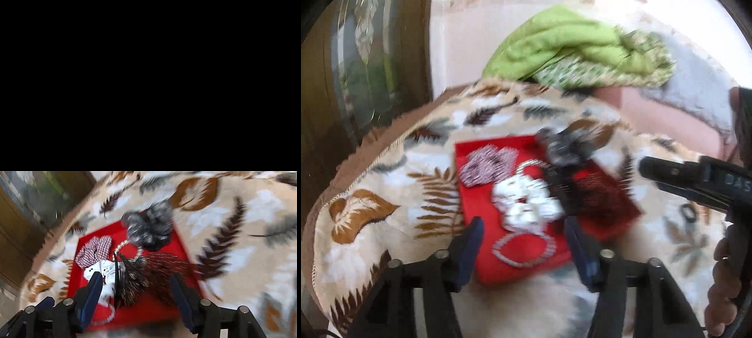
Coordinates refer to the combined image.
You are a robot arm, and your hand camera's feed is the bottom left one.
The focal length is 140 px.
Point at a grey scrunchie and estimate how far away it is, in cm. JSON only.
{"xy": [150, 226], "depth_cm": 24.8}
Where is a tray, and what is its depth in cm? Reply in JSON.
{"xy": [153, 312], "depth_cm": 18.7}
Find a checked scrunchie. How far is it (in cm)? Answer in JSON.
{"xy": [95, 249], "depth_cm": 29.9}
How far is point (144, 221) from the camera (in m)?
0.26
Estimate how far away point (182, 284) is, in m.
0.10
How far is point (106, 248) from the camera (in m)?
0.29
